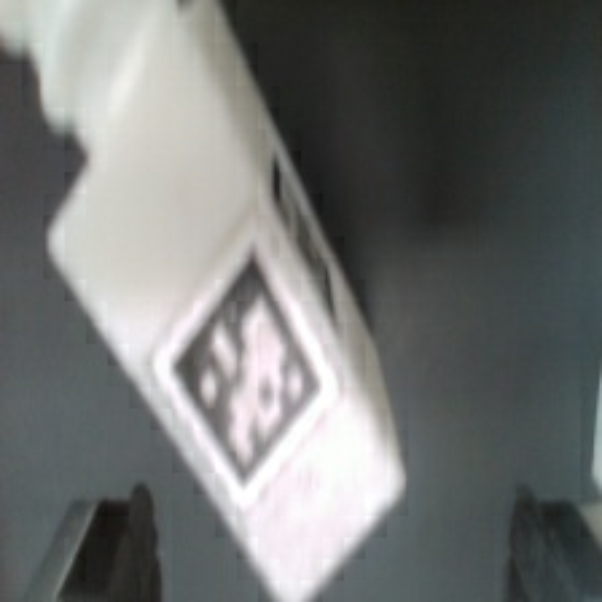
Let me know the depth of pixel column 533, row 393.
Approximately 122mm
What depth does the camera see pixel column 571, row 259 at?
Approximately 113mm
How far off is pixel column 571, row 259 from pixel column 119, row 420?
Approximately 122mm
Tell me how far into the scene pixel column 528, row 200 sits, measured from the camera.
Approximately 108mm
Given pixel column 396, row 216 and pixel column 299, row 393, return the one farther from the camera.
Pixel column 396, row 216
